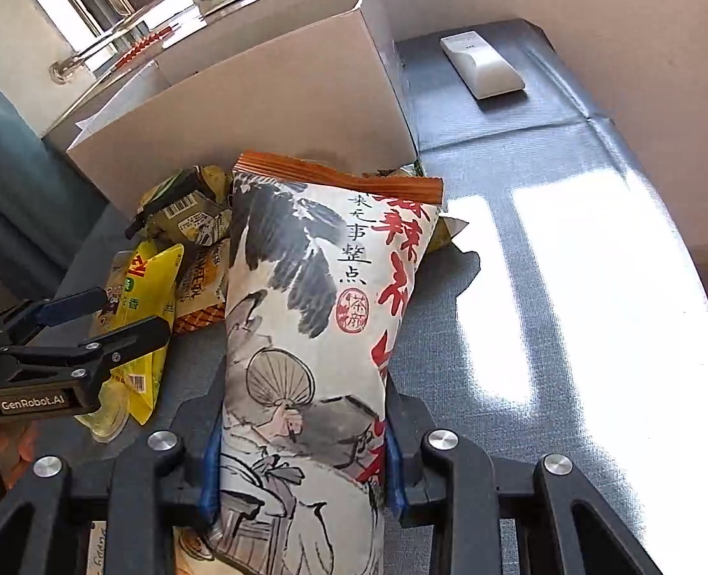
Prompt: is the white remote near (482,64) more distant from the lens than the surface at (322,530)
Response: yes

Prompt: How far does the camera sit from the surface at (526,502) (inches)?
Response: 2.8

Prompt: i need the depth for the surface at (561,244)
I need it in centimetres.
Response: 19.1

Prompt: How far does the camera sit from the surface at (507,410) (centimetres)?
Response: 15.7

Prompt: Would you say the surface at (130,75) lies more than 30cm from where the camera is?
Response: yes

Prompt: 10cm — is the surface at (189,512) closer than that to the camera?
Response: yes

